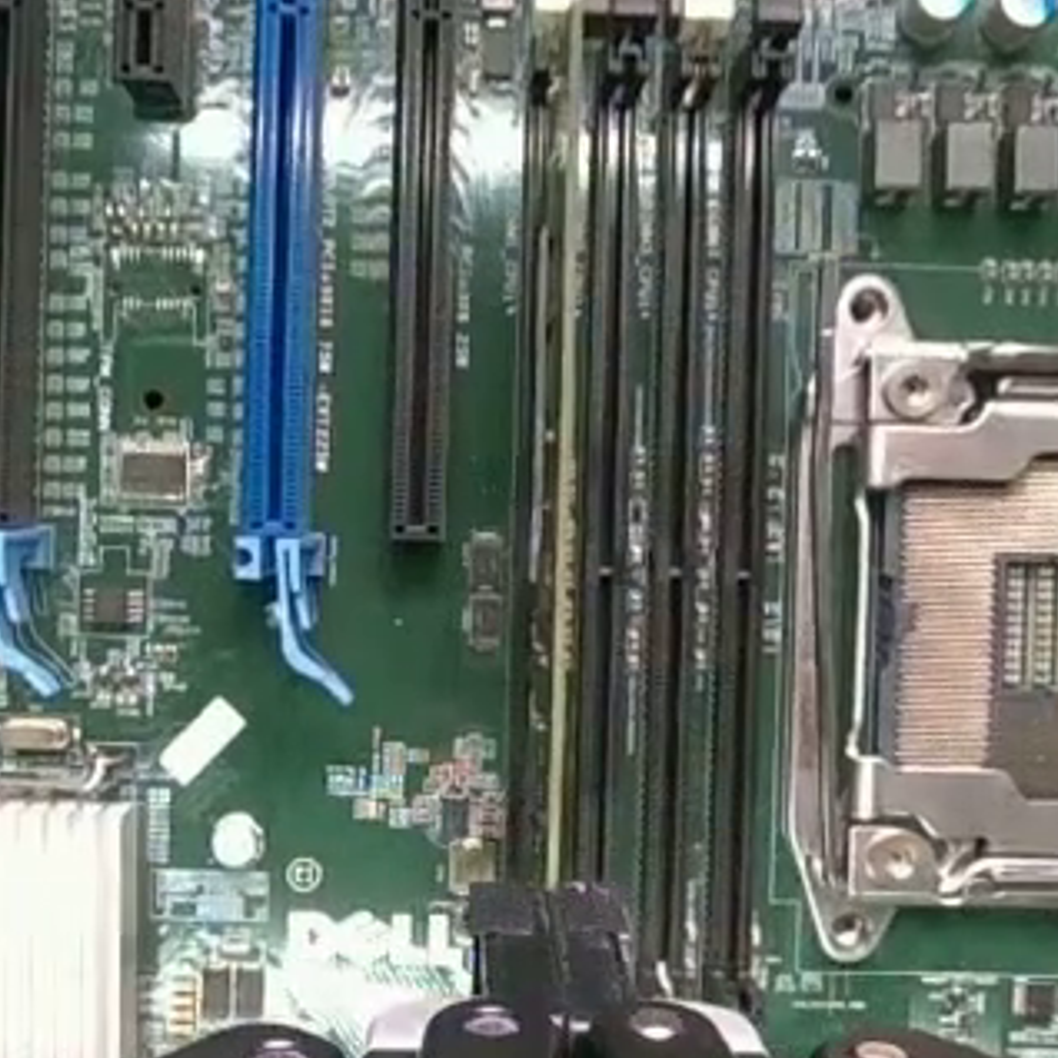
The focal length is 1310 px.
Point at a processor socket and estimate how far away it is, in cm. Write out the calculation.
Pixel: (1043, 533)
Edges: (1037, 906), (1047, 347)
Size in the image = sqrt((1047 - 1037)**2 + (906 - 347)**2) = 559 px
Physical size ~ 8.4 cm
Distance = focal length * physical size / size in the image = 1310 * 8.4 / 559 = 19.7 cm
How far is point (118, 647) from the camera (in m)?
0.197
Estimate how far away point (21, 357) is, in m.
0.196
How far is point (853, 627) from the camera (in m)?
0.197
